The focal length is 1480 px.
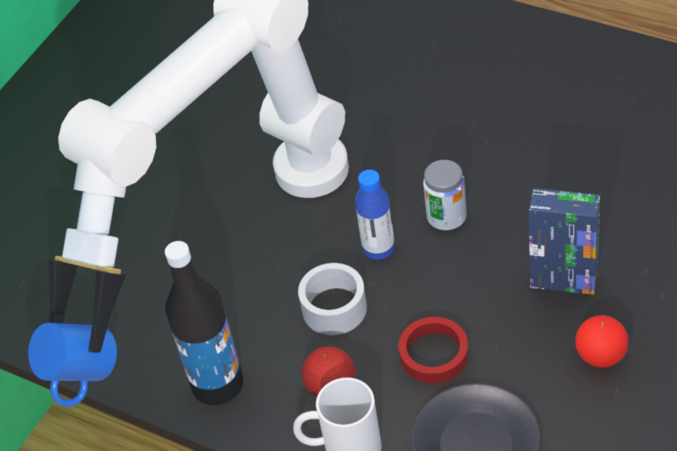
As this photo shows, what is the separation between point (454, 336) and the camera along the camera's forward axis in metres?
2.113

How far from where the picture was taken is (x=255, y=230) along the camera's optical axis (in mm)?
2294

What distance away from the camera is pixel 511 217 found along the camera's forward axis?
2255mm

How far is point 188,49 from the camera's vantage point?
2.013 m

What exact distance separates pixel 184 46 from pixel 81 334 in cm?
41.3

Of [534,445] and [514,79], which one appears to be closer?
[534,445]

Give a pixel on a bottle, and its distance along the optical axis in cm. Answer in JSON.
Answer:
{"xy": [201, 331], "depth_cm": 196.2}

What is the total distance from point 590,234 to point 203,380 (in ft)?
1.869

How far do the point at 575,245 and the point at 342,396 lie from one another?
1.278ft

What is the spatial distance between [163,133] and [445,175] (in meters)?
0.524

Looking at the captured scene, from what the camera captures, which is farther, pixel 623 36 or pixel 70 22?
pixel 70 22

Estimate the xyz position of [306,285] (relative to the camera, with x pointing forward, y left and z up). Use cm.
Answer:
(215.5, 4.7, -8.6)

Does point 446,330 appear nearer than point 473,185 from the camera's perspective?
Yes

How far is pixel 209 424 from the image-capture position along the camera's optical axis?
6.804ft

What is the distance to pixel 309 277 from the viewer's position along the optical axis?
2.161 meters

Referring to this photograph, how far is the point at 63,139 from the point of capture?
200.2 centimetres

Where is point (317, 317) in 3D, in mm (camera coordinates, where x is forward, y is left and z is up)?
(2124, 30, -132)

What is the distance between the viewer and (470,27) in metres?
2.537
